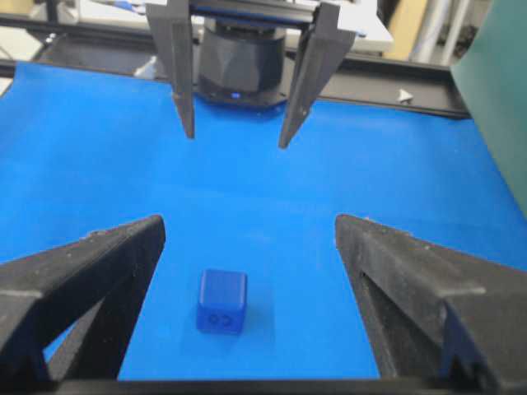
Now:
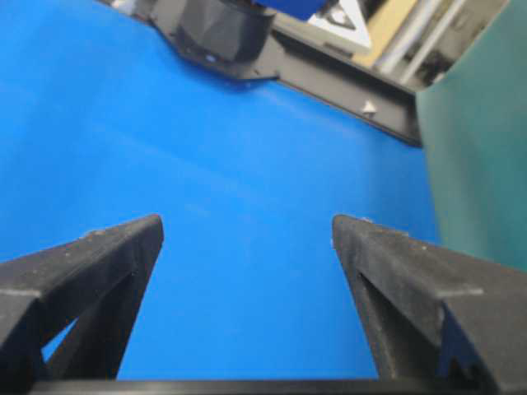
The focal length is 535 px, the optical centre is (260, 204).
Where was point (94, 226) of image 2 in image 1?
[161, 277]
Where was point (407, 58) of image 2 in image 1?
[440, 42]
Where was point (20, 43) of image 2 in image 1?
[61, 132]
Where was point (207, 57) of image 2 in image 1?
[231, 95]
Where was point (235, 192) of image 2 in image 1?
[289, 212]
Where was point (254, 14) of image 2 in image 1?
[265, 41]
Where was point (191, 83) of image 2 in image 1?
[223, 123]
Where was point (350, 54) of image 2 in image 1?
[379, 54]
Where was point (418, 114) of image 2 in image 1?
[458, 88]
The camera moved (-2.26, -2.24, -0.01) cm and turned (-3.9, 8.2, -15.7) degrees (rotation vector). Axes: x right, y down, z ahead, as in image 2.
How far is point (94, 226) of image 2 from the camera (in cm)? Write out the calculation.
Match in image 1: (161, 277)
Lens distortion: small
Corrected for the turn = (161, 277) rotated by (3.9, -8.2, 15.7) degrees = (69, 202)
Parallax in x = 69 − 94 = -25 px
Pixels from centre = 69 − 260 = -191 px
Depth = (focal length × move right − pixels from centre × move ahead) ÷ parallax = (535 × (-2.26) − (-191) × (-0.01)) ÷ (-25) = (-1209.1 − 1.91) ÷ (-25) = -1211.01 ÷ (-25) = 48.4 cm
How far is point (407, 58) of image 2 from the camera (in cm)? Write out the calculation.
Match in image 1: (440, 42)
Lens distortion: small
Corrected for the turn = (440, 42) rotated by (3.9, -8.2, 15.7) degrees = (402, 53)
Parallax in x = 402 − 407 = -5 px, too small to triangulate
Depth by eye ≈ 285.8 cm
